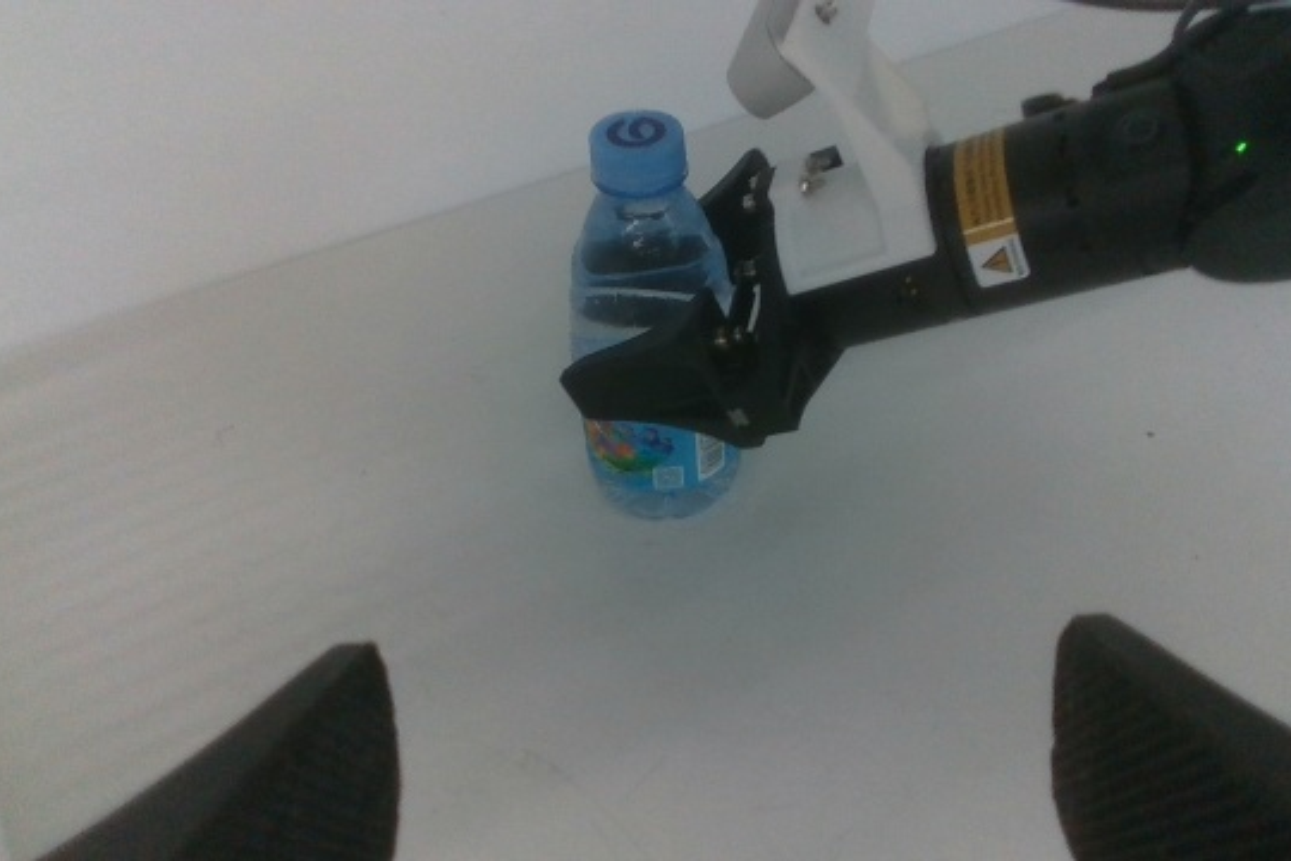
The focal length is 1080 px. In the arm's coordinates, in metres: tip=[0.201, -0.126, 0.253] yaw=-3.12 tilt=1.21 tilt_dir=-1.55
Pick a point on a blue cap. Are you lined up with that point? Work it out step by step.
Blue cap: pixel (639, 154)
Going straight down, the gripper lands: below the picture
Error right in the picture ≈ -0.022 m
Error up in the picture ≈ 0.253 m
Picture right, in the arm's axes = (cos(yaw), sin(yaw)) = (cos(-3.12), sin(-3.12)) = (-1.000, -0.022)
Picture up, in the arm's axes = (-sin(yaw), cos(yaw)) = (0.022, -1.000)
Move = error right × picture right + error up × picture up = -0.022 × (-1.000, -0.022) + 0.253 × (0.022, -1.000) = (0.028, -0.253) m
New position = tip + move = (0.201, -0.126) + (0.028, -0.253) = (0.229, -0.379) m
Distance to move = √(0.028² + (-0.253)²) = 0.255 m
Lined up (within 0.02 m)? 0.255 ≥ 0.02, so no
